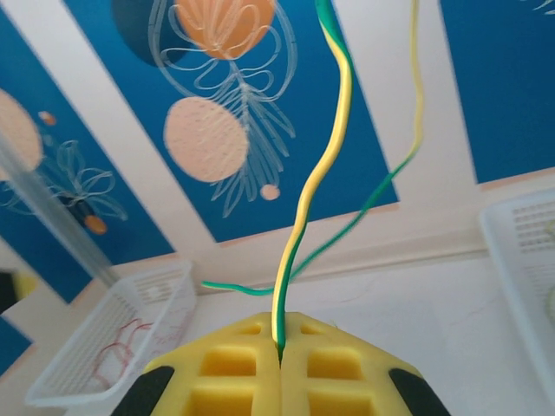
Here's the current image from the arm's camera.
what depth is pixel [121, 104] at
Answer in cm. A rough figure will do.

The image puts pixel [121, 104] at a depth of 65 cm.

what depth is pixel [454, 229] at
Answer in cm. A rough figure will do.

The image puts pixel [454, 229] at a depth of 61 cm.

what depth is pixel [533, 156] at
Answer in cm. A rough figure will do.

The image puts pixel [533, 156] at a depth of 51 cm.

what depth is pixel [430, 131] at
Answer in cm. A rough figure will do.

The image puts pixel [430, 131] at a depth of 53 cm.

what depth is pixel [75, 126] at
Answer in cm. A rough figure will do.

The image puts pixel [75, 126] at a depth of 71 cm.

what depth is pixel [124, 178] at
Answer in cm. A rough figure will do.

The image puts pixel [124, 178] at a depth of 76 cm.

